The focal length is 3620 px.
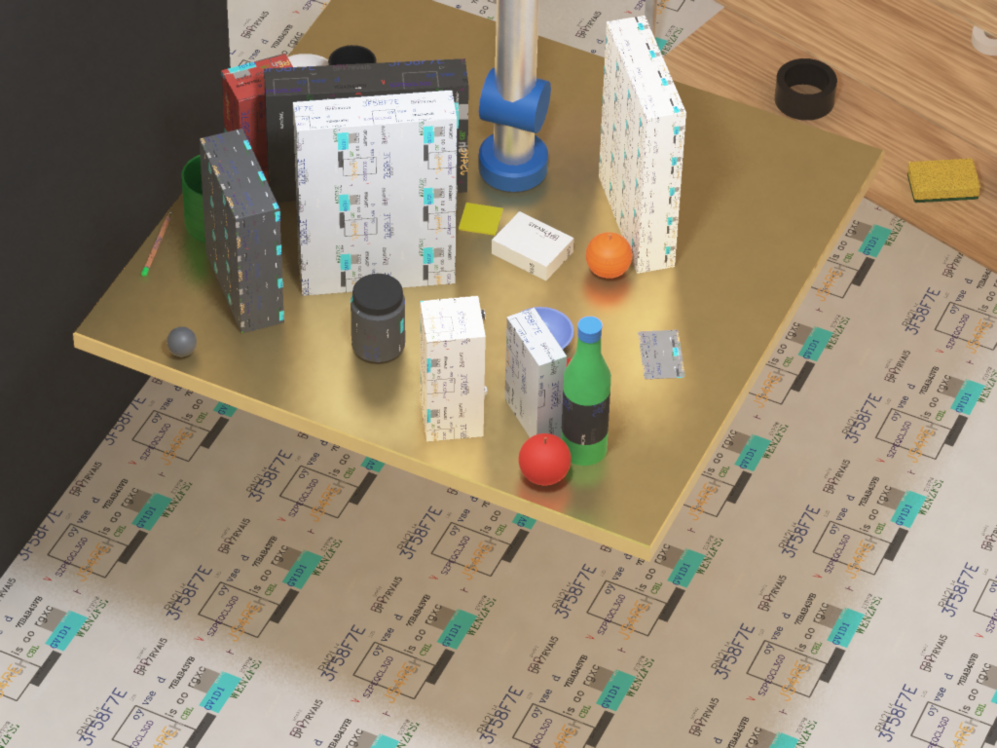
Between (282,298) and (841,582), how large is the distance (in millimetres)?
1110

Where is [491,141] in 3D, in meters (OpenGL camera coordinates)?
(-0.010, 0.321, -5.010)

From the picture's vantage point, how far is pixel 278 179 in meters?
4.940

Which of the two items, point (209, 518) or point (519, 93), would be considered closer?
point (519, 93)

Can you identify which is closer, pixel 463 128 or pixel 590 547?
pixel 463 128

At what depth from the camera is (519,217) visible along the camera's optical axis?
16.137 feet

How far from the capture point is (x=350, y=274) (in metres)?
4.833

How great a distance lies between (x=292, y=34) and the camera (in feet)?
20.481

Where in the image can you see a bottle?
[586,397]

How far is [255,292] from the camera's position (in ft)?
15.604

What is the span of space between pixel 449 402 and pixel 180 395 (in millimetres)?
1127

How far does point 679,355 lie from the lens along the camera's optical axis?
4.787 meters

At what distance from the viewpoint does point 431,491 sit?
554.4 cm

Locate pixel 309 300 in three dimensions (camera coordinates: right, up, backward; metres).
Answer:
(-0.253, 0.098, -4.847)

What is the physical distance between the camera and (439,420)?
465.1 centimetres

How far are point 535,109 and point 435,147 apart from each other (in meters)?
0.251

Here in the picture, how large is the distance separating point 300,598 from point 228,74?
2.880ft

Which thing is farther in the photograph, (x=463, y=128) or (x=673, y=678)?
(x=673, y=678)
